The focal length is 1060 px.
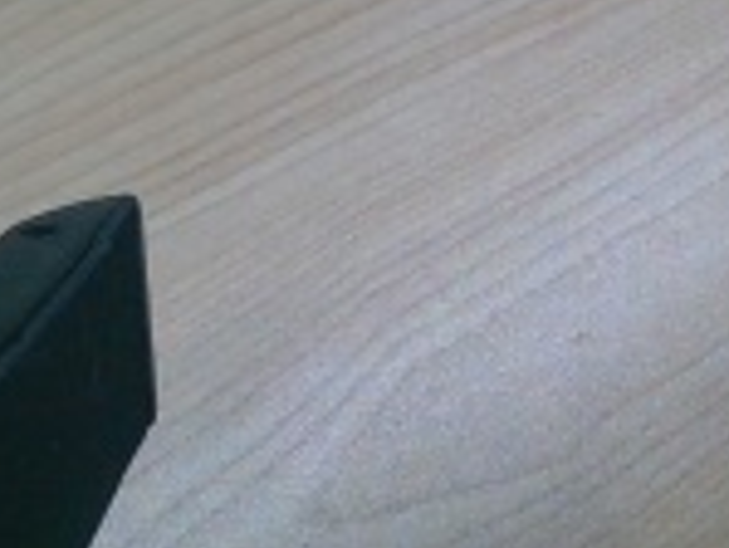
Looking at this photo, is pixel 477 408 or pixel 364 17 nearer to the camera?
pixel 477 408

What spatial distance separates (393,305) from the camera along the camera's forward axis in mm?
152

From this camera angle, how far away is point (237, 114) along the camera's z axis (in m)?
0.17

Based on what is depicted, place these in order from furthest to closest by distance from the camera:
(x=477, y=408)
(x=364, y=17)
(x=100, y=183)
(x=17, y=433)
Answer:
(x=364, y=17) → (x=100, y=183) → (x=477, y=408) → (x=17, y=433)

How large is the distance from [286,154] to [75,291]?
0.294ft

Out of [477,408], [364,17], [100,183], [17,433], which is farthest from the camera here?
[364,17]

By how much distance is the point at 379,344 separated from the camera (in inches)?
5.84

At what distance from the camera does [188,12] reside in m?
0.19

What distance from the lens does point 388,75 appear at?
0.587 feet

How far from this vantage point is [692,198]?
163 millimetres

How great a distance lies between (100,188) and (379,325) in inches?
1.96

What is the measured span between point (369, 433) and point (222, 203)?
4.5 centimetres

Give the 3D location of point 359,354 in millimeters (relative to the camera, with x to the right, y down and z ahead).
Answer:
(0, 11, 148)

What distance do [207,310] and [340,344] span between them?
0.02 meters

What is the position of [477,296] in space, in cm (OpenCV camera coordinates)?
(1.6, 0.3, 15.3)

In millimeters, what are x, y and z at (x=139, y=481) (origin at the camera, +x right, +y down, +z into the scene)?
(-28, 26, 138)

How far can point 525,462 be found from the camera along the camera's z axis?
0.14 metres

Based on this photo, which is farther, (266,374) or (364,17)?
(364,17)

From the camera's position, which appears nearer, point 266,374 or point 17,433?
point 17,433

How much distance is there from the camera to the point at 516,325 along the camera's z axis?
0.492ft

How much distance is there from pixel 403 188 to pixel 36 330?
95 millimetres

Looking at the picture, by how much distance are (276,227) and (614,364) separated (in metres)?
0.05

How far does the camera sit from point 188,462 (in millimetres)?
139
